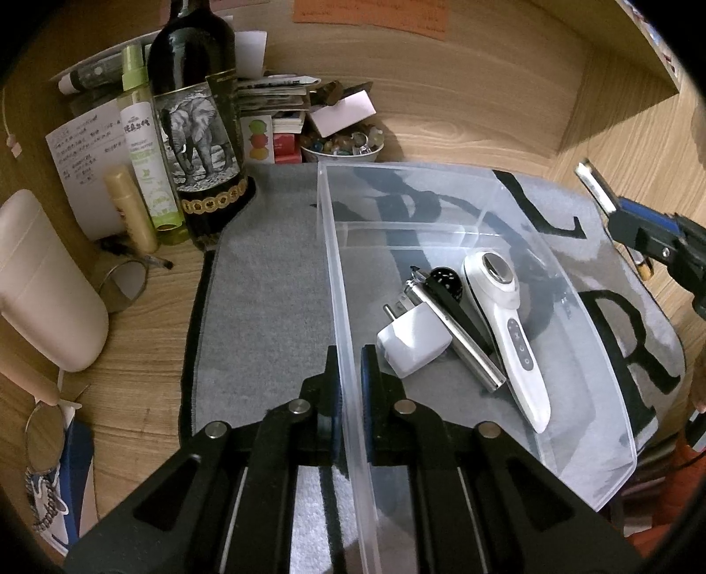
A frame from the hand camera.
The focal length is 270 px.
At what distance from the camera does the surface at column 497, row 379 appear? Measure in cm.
15.7 centimeters.
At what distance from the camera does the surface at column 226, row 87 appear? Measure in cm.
13.7 centimeters.
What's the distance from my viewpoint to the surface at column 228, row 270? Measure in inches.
8.1 inches.
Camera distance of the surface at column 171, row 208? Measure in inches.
8.4 inches.
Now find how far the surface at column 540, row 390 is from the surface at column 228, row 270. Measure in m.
0.258 meters.
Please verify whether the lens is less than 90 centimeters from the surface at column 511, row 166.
Yes.
